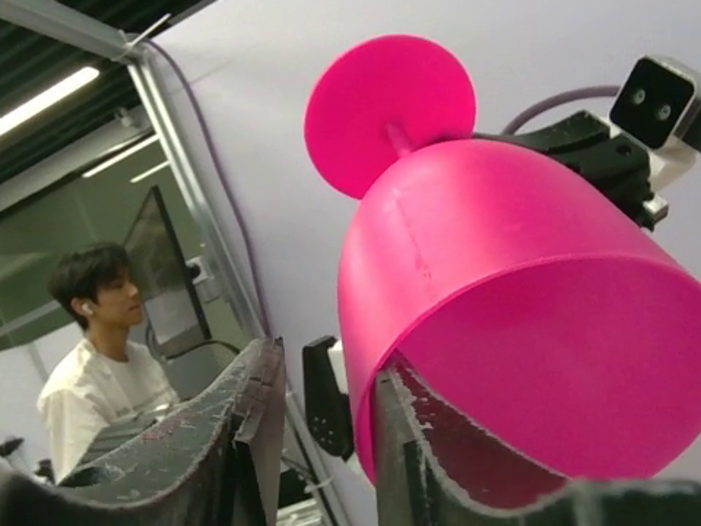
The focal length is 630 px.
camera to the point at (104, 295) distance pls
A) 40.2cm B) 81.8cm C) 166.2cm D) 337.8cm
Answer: C
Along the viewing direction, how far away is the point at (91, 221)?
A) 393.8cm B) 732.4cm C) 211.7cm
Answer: A
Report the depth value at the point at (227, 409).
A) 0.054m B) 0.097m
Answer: B
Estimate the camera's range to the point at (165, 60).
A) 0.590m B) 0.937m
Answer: B
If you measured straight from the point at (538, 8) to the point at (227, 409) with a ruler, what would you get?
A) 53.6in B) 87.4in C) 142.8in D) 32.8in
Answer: D
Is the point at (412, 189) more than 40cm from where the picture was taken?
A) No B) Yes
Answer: A
